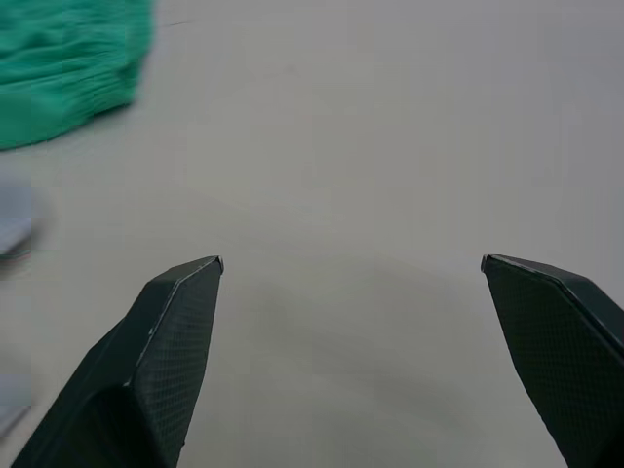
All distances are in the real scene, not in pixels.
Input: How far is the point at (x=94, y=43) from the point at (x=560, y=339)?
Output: 12.1 in
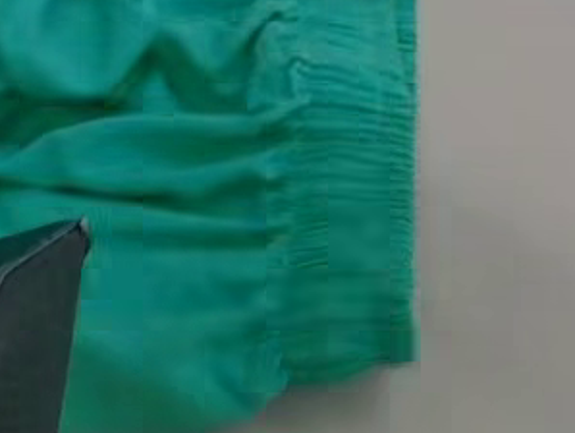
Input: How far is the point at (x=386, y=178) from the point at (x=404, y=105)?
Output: 0.8 in
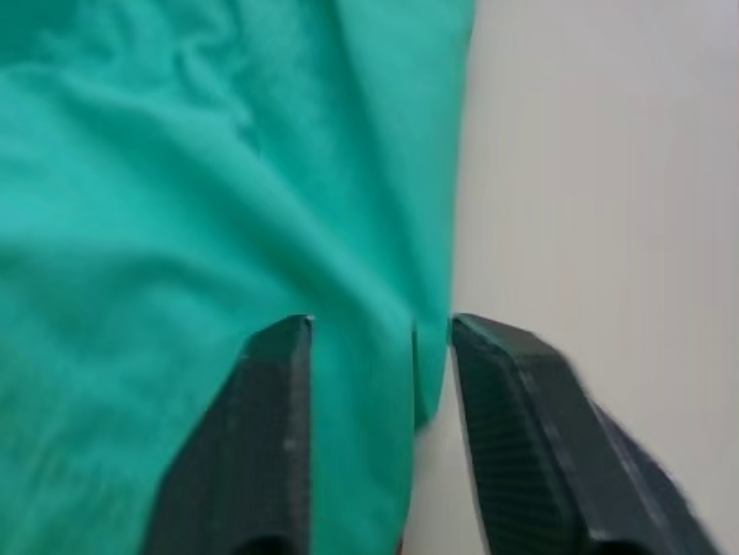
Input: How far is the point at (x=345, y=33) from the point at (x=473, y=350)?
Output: 4.0 in
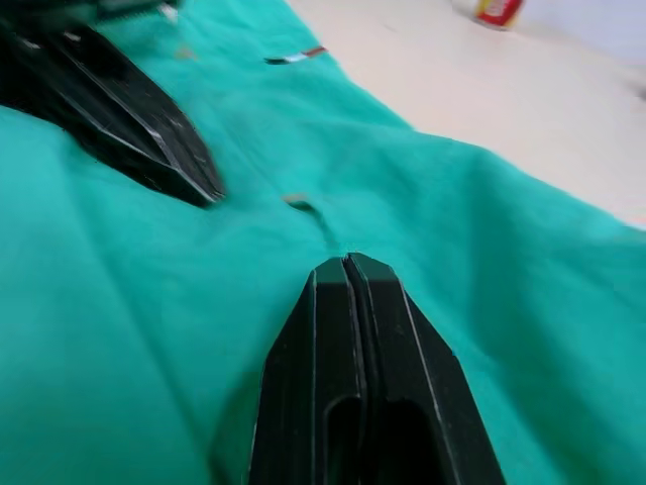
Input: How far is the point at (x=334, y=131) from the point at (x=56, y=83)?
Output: 3.8 in
